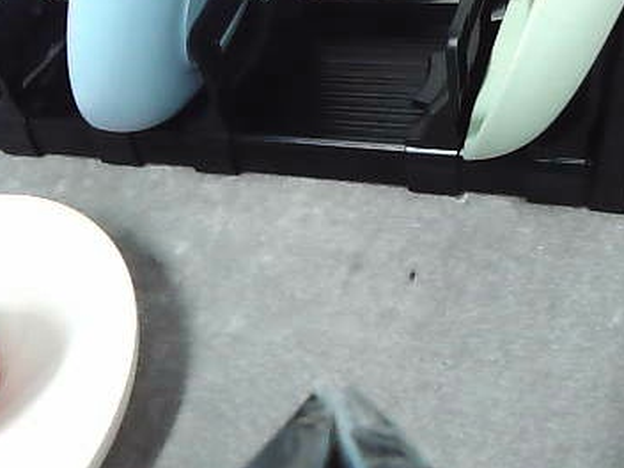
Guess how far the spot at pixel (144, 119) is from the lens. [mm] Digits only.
352
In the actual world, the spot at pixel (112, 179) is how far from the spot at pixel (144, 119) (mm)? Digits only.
67
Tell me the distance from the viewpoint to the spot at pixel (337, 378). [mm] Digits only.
302
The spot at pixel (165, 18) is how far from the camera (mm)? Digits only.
303
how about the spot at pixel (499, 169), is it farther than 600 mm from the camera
no
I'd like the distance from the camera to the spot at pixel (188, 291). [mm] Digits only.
350
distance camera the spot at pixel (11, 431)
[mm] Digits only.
318
